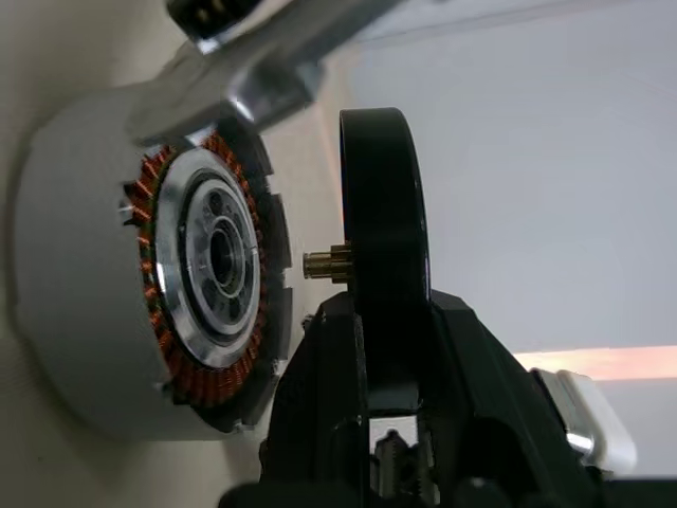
closer to camera: the spot at pixel column 166, row 93 or the spot at pixel column 569, row 409? Use a full sentence. Of the spot at pixel column 166, row 93 and the spot at pixel column 569, row 409, the one in front from the camera's view is the spot at pixel column 166, row 93.
How far is the spot at pixel column 72, row 445 to the spot at pixel column 166, row 93? Use a full sentence. A string stretched from the spot at pixel column 72, row 445 to the spot at pixel column 166, row 93 would measure 7.5 cm.
For this photo, is the spot at pixel column 267, row 214 or the spot at pixel column 399, row 276 closer to the camera? Use a full sentence. Of the spot at pixel column 267, row 214 and the spot at pixel column 399, row 276, nearest the camera position is the spot at pixel column 399, row 276.
Less than 5 cm from the camera: is that where the spot at pixel column 30, row 406 is? True or false? False.
Estimate the true distance between the spot at pixel column 267, row 214 and the spot at pixel column 569, row 409. Use a full sentence. As the crow flies, the spot at pixel column 267, row 214 to the spot at pixel column 569, row 409 is 13.6 cm.
Which is farther away in this picture, the spot at pixel column 625, row 458 or the spot at pixel column 72, row 445? Use a full sentence. Between the spot at pixel column 72, row 445 and the spot at pixel column 625, row 458, the one that lies farther from the camera is the spot at pixel column 625, row 458.
Give me the direct distance from the spot at pixel column 625, row 458 to the spot at pixel column 30, row 406. Use a full sentence. The spot at pixel column 30, row 406 lies at a distance from the spot at pixel column 625, row 458 of about 17.0 cm.
